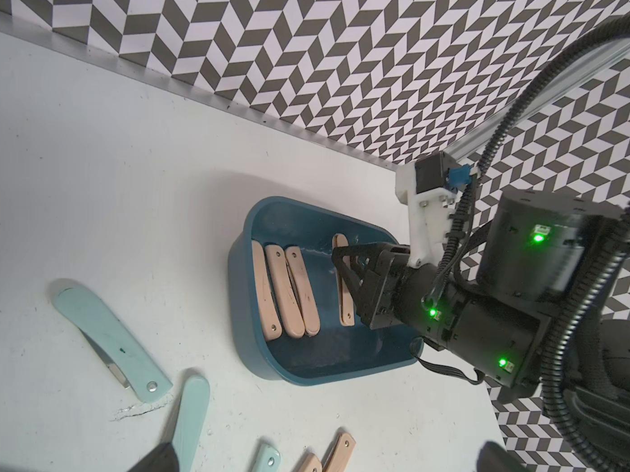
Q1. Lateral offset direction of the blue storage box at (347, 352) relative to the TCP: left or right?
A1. Right

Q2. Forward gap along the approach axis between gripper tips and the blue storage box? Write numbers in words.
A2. Two hundred forty-two millimetres

